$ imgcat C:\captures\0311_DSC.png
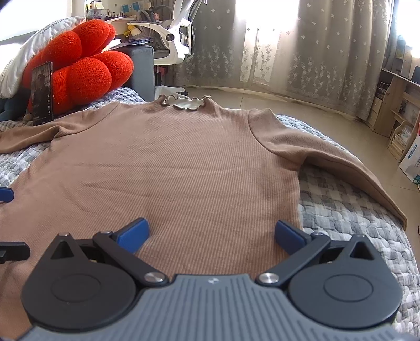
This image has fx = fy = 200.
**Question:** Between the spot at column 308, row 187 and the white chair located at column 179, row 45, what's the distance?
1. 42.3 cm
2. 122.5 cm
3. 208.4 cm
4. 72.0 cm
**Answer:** 2. 122.5 cm

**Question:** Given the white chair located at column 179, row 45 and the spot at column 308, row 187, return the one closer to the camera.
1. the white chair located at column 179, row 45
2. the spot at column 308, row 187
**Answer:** 2. the spot at column 308, row 187

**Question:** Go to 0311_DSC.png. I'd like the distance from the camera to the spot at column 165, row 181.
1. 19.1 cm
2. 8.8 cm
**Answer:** 1. 19.1 cm

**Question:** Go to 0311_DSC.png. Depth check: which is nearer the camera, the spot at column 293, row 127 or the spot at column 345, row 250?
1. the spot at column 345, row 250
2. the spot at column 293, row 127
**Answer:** 1. the spot at column 345, row 250

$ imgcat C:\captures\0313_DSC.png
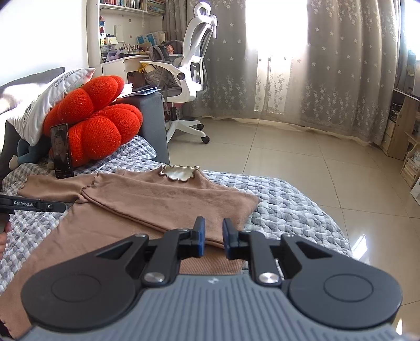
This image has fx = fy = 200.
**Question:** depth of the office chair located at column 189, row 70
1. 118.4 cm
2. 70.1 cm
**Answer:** 1. 118.4 cm

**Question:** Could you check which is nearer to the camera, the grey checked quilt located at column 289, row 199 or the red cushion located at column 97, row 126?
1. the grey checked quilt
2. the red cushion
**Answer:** 1. the grey checked quilt

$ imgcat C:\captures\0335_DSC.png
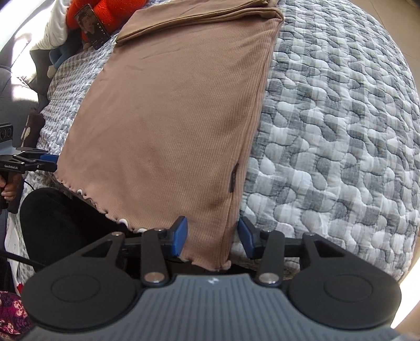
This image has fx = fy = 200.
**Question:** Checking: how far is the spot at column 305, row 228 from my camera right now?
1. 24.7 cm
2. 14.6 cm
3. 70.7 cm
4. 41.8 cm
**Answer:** 2. 14.6 cm

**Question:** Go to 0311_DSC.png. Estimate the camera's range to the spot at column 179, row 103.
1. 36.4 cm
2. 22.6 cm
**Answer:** 1. 36.4 cm

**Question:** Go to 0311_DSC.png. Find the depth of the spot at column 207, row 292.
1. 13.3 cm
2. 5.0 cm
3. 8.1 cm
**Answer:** 2. 5.0 cm

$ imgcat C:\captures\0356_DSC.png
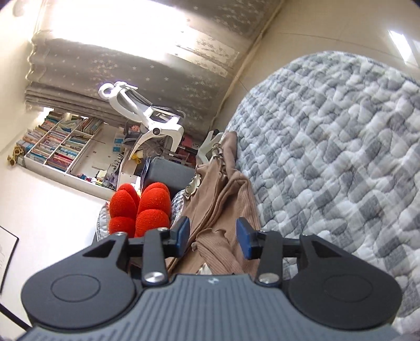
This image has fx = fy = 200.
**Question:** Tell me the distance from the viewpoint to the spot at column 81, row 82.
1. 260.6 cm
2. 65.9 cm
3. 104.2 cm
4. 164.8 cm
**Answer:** 4. 164.8 cm

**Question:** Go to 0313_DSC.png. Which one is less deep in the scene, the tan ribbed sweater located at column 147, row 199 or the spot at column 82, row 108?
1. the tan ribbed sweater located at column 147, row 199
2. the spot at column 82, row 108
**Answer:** 1. the tan ribbed sweater located at column 147, row 199

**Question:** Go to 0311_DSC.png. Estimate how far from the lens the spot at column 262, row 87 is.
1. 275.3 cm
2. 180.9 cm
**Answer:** 2. 180.9 cm

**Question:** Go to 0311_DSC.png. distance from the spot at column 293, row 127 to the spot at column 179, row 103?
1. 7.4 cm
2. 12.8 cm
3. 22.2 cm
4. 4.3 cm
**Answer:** 3. 22.2 cm

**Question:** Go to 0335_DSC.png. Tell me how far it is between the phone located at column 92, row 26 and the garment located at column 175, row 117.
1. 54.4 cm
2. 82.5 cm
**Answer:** 1. 54.4 cm

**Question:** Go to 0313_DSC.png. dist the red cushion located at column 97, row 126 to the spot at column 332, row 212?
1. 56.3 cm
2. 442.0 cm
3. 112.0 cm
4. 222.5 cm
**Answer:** 3. 112.0 cm

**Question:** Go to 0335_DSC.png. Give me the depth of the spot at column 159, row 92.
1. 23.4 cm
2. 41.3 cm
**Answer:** 1. 23.4 cm

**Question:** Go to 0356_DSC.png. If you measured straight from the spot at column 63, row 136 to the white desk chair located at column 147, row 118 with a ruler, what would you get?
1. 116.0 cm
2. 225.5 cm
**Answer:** 1. 116.0 cm

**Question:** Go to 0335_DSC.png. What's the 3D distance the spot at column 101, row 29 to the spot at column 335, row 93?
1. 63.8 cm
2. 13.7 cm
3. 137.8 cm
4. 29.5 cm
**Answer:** 1. 63.8 cm

